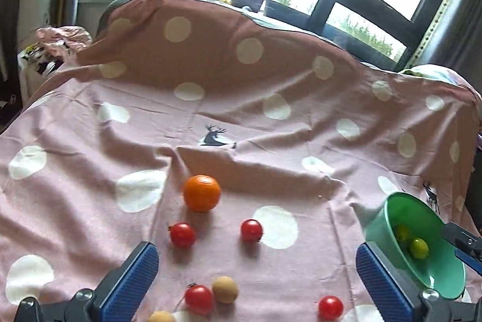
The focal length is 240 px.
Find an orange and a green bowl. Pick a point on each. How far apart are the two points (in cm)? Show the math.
Orange: pixel (201, 190), depth ≈ 27.7 cm
Green bowl: pixel (442, 272), depth ≈ 31.1 cm
Gap across the image ≈ 42.4 cm
Depth gap = 31.1 - 27.7 = 3.4 cm
Total distance = √(gap across the image² + depth gap²) = √(42.4² + 3.4²) = 42.5 cm
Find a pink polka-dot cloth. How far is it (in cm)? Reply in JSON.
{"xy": [305, 136], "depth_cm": 50.9}
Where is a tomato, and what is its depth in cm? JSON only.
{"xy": [329, 307], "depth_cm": 23.2}
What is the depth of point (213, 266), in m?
0.25
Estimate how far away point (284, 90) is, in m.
0.54
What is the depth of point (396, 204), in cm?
37.0
